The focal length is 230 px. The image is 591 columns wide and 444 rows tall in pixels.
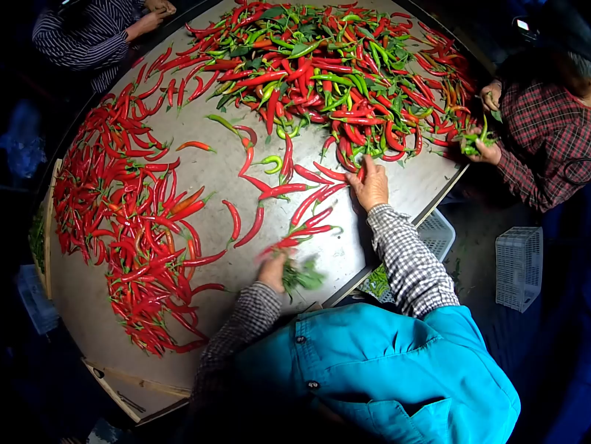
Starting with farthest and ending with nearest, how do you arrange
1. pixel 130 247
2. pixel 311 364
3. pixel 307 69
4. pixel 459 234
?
pixel 459 234
pixel 130 247
pixel 307 69
pixel 311 364

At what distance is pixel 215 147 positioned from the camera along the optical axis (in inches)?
22.89

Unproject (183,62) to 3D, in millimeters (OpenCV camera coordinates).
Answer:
(-393, -552, 571)

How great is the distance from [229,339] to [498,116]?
846mm

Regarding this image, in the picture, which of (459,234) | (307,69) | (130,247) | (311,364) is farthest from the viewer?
(459,234)

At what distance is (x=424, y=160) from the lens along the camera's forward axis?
1.812 feet

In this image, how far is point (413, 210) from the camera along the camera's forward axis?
0.560 m

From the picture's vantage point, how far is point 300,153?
1.871 ft

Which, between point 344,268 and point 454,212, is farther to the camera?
point 454,212

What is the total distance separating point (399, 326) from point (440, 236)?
1.056 m

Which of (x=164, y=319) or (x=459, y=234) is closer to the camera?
(x=164, y=319)

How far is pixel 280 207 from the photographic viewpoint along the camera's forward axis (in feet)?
1.883

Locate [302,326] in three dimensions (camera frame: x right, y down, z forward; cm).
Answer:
(1.0, 15.2, 30.7)

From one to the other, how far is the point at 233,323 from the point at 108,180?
0.646 m

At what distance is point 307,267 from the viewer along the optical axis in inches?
21.82

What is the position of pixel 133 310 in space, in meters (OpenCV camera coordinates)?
(-0.474, 0.256, 0.502)

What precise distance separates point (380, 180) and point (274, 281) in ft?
1.058

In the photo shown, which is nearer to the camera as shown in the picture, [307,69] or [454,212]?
[307,69]

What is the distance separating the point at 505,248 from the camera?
3.771 feet

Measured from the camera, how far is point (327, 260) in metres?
0.562

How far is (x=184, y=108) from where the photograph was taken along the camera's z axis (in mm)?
586

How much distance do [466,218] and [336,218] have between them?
1.425m

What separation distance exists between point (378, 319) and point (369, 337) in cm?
3.4
